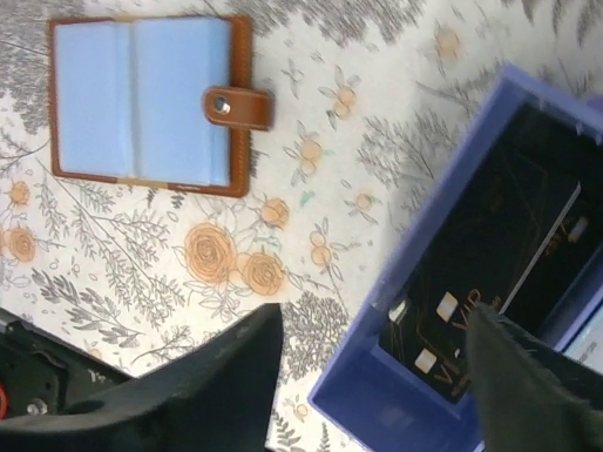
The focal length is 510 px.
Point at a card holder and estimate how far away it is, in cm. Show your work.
Position in the image: (137, 116)
Endpoints: (159, 18), (161, 187)
Apparent size = sqrt((161 - 159)^2 + (187 - 18)^2) = 169 px
Actual size: about 9.9 cm
Distance = focal length * actual size / apparent size = 510 * 9.9 / 169 = 29.9 cm
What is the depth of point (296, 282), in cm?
30.9
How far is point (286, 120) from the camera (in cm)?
29.2
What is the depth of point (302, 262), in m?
0.305
